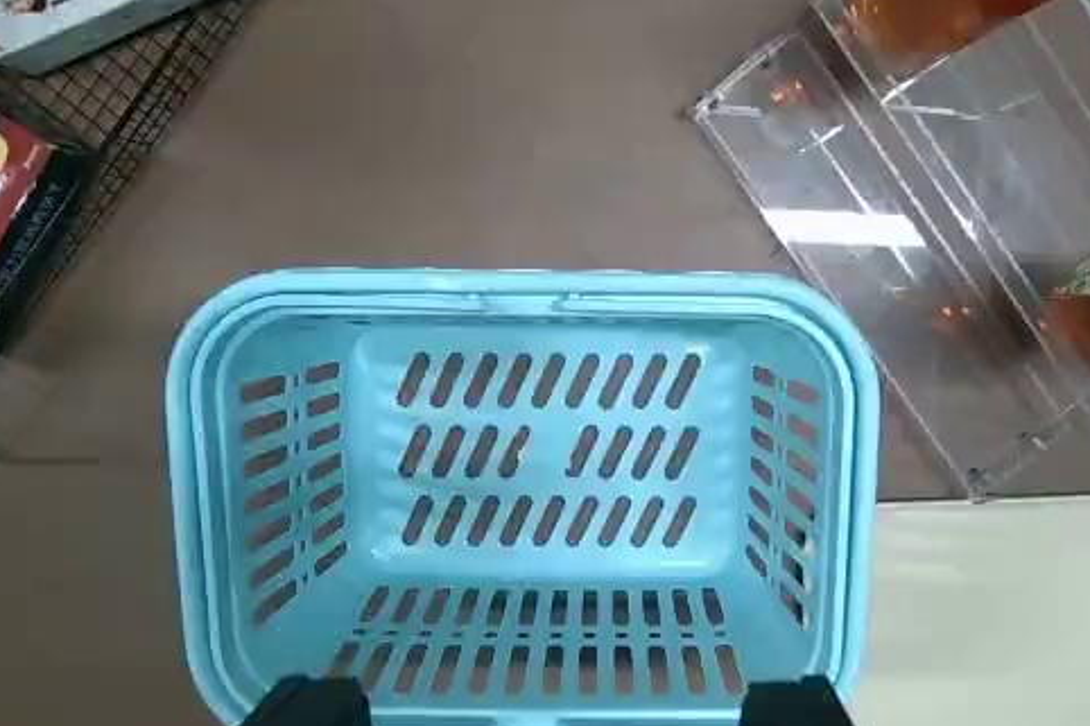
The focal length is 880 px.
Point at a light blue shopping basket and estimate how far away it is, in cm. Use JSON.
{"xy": [557, 510], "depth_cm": 58.5}
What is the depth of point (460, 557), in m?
0.588
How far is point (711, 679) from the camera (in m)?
0.463
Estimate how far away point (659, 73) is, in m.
0.541
